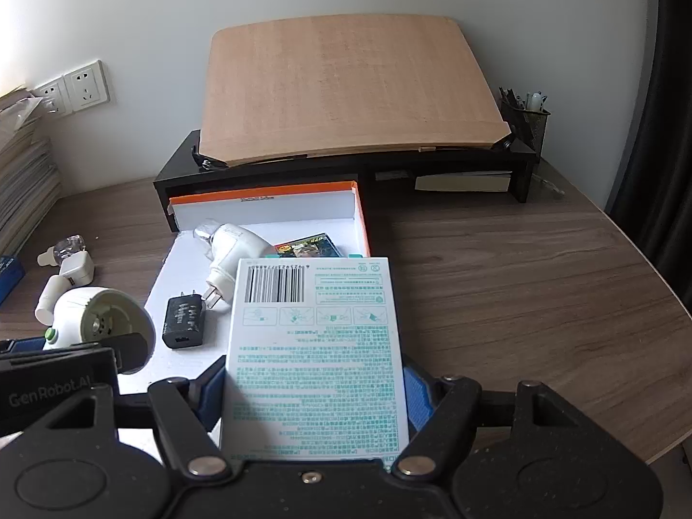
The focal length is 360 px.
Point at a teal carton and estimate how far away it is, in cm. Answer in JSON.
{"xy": [315, 352], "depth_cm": 12.3}
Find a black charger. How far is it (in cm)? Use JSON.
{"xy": [184, 323], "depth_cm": 28.9}
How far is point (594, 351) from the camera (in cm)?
24.3
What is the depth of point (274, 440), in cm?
10.5
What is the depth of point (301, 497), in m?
0.050
